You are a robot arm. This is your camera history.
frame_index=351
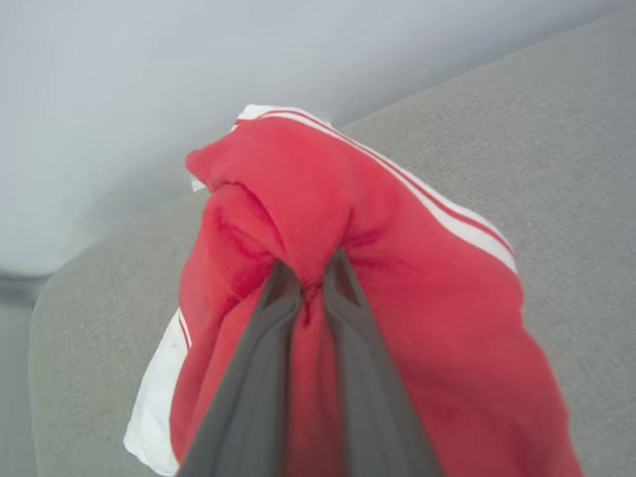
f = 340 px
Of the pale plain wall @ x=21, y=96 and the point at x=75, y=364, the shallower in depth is the point at x=75, y=364.
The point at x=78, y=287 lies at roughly 33.9cm from the camera.
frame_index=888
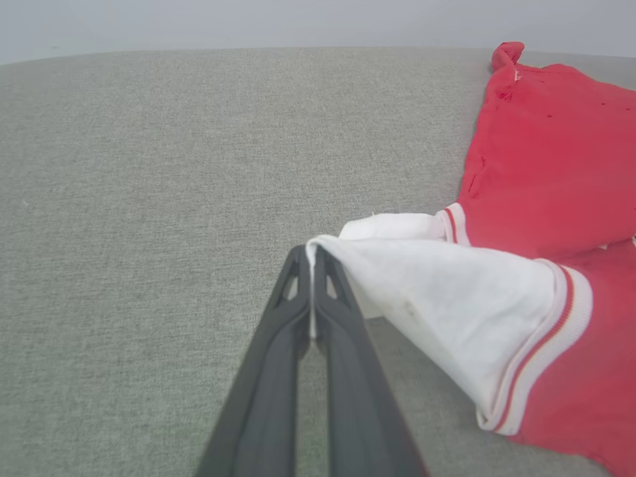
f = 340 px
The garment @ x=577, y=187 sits 19.4cm from the camera.
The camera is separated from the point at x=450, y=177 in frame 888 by 22.6cm.
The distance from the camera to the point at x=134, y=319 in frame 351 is 30.9cm.
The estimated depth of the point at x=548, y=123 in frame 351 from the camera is 32.5cm.
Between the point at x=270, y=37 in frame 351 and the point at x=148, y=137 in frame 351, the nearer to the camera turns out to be the point at x=270, y=37 in frame 351.
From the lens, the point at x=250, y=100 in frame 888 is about 28.3cm away.
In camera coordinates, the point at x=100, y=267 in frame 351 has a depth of 34.2cm.
